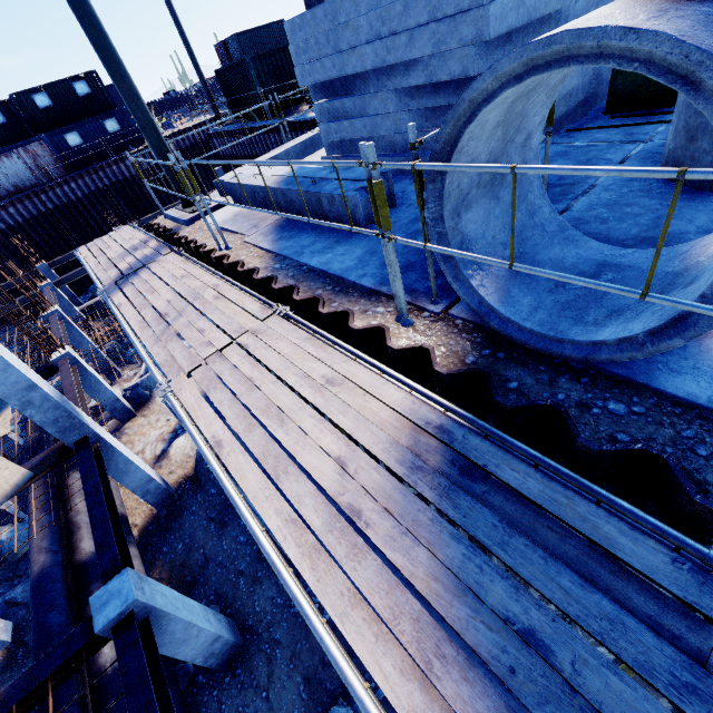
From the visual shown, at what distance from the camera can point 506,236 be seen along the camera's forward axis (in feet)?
9.33

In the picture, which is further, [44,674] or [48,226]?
[48,226]

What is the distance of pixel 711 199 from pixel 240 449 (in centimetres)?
468

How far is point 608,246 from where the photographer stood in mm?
2930

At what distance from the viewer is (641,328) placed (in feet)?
6.48

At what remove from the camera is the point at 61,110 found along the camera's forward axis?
87.6 ft

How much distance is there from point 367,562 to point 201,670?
27.3 ft

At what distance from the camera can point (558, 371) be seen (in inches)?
93.1

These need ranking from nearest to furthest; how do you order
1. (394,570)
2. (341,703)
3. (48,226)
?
(394,570), (341,703), (48,226)

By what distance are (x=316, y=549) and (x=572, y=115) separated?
7156 millimetres

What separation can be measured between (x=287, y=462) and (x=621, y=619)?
1.92 m

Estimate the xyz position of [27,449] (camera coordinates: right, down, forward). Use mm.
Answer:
(-11016, 3113, 11930)

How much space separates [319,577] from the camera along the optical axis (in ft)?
6.34

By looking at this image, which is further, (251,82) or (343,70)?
(251,82)

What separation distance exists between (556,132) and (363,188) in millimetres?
3473

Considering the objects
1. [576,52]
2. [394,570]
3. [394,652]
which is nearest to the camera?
[576,52]

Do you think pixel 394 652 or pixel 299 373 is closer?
pixel 394 652

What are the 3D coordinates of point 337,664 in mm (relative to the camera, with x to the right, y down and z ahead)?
(-91, 1432, 1657)

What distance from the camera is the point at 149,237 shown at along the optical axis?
7.90 m

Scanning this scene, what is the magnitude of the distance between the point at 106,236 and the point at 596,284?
10963mm

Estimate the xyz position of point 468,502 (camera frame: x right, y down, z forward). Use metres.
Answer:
(0.63, 0.82, 1.99)

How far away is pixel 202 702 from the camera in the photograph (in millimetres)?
6945

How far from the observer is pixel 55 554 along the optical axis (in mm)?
8977
